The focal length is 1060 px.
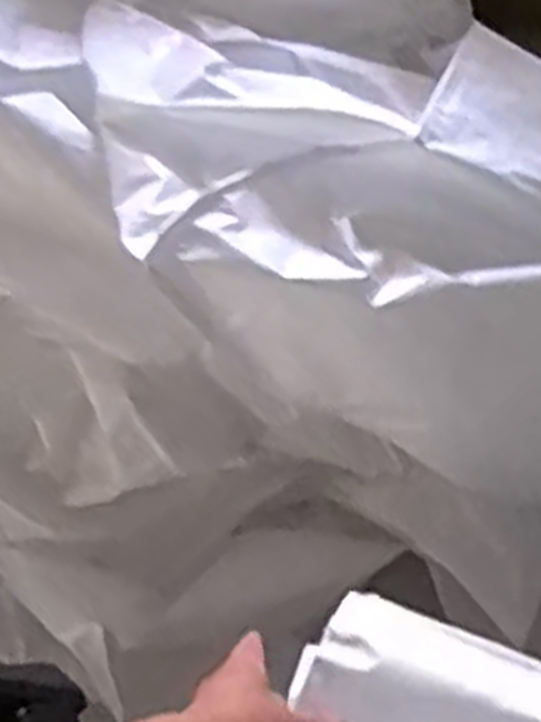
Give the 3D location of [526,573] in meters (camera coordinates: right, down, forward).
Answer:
(0.311, 0.254, 1.306)

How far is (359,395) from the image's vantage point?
1105 mm

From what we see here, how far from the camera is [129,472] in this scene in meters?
1.09

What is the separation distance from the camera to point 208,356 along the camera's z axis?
1.11 meters

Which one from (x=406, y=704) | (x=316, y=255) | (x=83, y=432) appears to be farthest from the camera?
(x=83, y=432)

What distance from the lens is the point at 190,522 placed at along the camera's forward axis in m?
1.29

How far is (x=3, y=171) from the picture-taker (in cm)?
109.5

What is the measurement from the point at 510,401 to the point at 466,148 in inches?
10.74

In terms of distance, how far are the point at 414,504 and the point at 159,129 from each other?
0.55 meters

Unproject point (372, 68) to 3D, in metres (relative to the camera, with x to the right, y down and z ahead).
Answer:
(0.121, -0.346, 1.226)

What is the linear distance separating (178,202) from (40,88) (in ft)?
0.73

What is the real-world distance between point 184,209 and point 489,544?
57.6cm

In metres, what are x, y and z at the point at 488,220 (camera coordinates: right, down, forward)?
(0.233, -0.150, 1.116)

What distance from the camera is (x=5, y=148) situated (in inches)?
42.60

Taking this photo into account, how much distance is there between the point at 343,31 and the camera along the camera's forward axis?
131.2 cm

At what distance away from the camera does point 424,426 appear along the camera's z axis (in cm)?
111.8

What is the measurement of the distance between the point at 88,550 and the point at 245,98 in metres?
0.56

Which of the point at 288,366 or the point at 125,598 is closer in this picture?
the point at 288,366

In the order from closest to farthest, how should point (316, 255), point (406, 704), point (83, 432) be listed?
point (406, 704) < point (316, 255) < point (83, 432)

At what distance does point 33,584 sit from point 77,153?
0.51 metres

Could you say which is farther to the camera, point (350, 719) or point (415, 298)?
point (415, 298)

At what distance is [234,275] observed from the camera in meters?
1.02
